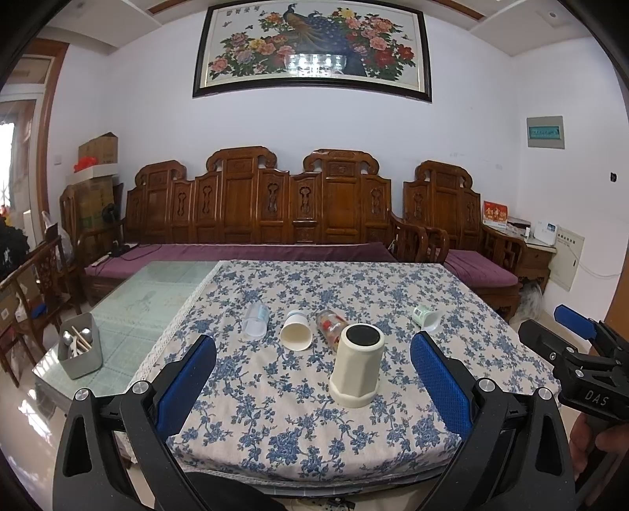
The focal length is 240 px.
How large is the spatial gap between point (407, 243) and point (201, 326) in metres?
1.097

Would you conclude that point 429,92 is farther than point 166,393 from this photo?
Yes

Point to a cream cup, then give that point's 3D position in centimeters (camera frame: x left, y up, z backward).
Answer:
[357,366], at (-6.3, -14.7, -33.6)

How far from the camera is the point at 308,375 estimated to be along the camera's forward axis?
1.445 feet

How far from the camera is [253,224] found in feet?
5.241

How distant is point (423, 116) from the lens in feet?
4.655

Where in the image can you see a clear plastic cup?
(256, 320)

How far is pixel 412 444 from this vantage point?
28.4cm

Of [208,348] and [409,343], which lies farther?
[409,343]

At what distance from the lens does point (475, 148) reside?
57.75 inches

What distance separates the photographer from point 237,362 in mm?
458

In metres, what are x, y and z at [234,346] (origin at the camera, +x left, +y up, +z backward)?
(0.180, -0.178, -0.502)

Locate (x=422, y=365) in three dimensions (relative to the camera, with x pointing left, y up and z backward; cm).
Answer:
(-5.0, -4.5, -9.7)

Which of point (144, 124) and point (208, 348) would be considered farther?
point (144, 124)

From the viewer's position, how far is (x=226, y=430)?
0.306 meters

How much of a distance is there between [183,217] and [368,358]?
67.87 inches

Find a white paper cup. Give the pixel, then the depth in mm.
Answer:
(296, 335), 504 mm

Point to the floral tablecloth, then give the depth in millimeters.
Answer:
(275, 393), 390 millimeters

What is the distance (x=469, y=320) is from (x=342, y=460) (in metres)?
0.545

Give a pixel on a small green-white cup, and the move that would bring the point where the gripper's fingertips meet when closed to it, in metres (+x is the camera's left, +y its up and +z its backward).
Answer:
(427, 317), offset (-0.282, -0.091, -0.419)

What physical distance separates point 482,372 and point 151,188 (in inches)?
86.94

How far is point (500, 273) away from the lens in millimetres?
1136
